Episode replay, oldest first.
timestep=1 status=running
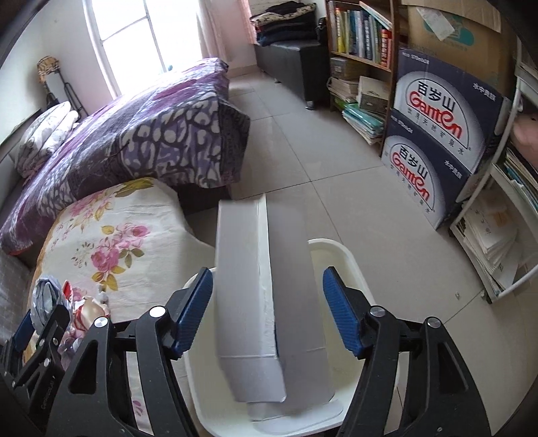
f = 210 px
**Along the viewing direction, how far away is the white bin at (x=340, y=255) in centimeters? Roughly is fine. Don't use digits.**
Twenty-five centimetres.

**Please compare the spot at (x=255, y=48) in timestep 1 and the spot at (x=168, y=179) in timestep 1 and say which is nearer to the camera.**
The spot at (x=168, y=179) in timestep 1.

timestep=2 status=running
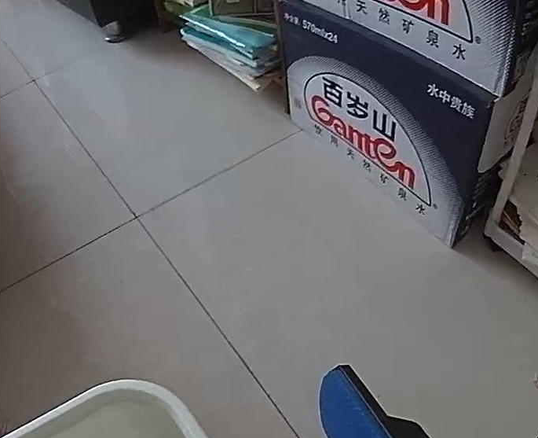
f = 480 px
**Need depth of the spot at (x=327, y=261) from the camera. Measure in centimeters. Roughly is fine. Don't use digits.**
Sixty-five centimetres.

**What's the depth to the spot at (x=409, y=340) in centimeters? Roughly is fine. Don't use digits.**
Fifty-seven centimetres.

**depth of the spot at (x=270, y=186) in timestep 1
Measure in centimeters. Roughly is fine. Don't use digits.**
Seventy-two centimetres.

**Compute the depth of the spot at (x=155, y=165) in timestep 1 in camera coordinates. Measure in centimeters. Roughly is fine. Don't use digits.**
Forty-seven centimetres.

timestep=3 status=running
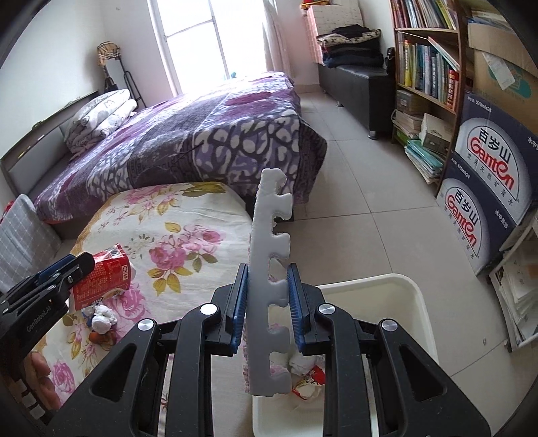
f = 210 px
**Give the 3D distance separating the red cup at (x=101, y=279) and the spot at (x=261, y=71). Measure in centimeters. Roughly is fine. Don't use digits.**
Two hundred sixty-one centimetres.

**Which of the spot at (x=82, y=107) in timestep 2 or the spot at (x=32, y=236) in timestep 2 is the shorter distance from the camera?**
The spot at (x=32, y=236) in timestep 2.

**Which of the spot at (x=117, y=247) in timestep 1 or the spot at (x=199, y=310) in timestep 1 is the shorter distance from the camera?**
The spot at (x=199, y=310) in timestep 1.

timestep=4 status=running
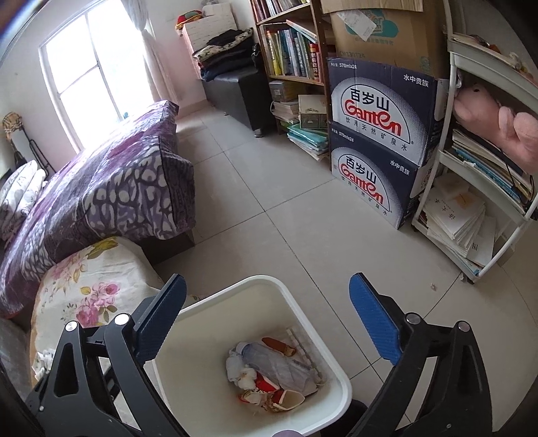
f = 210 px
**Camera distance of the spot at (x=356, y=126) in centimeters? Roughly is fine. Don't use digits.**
Fifty-six centimetres.

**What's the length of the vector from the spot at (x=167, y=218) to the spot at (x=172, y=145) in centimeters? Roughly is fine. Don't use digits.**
Thirty-three centimetres.

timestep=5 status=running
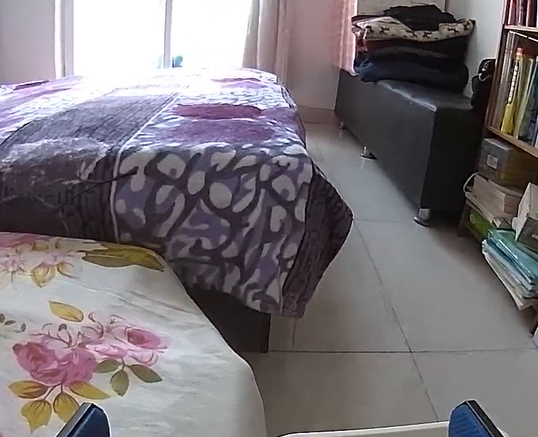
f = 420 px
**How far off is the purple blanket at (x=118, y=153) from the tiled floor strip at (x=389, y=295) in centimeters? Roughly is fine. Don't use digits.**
Sixty-six centimetres.

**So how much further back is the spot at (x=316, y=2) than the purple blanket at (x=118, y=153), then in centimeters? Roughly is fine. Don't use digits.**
One hundred seventy-one centimetres.

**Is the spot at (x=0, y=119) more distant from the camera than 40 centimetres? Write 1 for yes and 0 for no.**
1

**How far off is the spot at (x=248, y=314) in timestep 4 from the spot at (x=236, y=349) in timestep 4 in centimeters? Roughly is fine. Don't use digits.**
Sixteen centimetres.

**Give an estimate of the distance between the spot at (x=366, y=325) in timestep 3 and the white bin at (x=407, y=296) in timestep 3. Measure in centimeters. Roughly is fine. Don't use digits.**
Twenty-three centimetres.

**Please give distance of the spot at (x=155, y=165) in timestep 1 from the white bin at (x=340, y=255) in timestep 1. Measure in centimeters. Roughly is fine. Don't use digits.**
Forty-eight centimetres.

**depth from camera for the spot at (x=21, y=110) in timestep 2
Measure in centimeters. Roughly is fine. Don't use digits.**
Ninety-six centimetres.

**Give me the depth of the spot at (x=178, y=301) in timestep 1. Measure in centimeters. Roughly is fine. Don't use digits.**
Eight centimetres.

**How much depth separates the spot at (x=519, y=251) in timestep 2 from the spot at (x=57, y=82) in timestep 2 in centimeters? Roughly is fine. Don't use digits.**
Forty-four centimetres.

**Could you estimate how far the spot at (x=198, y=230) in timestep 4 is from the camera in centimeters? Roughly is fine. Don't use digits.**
Seventy-five centimetres.

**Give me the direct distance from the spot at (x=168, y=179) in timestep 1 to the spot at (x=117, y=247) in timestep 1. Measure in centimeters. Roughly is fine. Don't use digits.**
Twenty-six centimetres.

